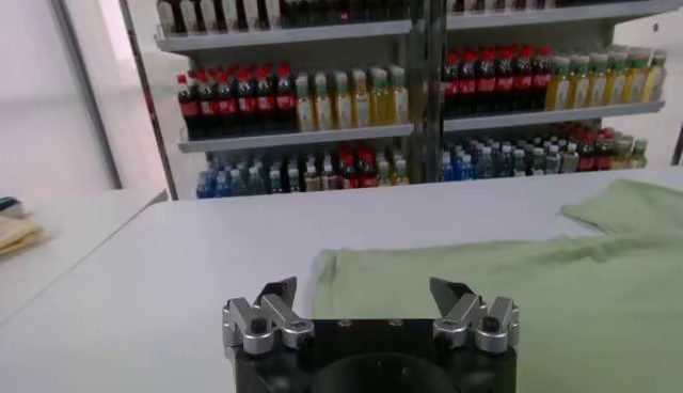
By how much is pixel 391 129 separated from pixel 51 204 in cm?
103.9

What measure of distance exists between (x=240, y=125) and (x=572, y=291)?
4.045 feet

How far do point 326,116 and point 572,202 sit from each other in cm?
97.9

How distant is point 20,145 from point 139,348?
2009 mm

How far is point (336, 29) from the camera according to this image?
1.206 meters

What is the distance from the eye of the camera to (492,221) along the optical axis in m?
0.444

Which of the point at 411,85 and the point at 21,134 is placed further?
the point at 21,134

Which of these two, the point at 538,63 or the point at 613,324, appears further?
the point at 538,63

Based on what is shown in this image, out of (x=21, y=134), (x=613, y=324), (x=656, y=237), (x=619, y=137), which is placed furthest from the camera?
(x=21, y=134)

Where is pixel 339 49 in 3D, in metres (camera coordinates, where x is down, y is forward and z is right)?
(-0.654, 1.508, -0.007)

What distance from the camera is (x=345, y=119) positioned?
1330 mm

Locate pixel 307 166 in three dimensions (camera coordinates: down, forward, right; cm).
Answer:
(-14.8, 144.5, -13.8)

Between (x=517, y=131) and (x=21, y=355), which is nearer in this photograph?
(x=21, y=355)

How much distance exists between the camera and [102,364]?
0.892 feet

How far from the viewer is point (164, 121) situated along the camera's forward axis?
1318 millimetres

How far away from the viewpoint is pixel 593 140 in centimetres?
140.9

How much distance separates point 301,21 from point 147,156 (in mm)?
1381

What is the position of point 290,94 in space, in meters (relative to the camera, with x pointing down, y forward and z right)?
(-0.396, 1.297, -0.187)

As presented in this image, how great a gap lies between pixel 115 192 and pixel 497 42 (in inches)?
61.40

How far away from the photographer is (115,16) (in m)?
1.818

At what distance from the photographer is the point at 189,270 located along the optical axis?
0.384m

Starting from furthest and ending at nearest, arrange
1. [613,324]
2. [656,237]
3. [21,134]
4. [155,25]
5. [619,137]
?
[21,134], [619,137], [155,25], [656,237], [613,324]

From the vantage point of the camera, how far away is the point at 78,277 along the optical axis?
385 millimetres
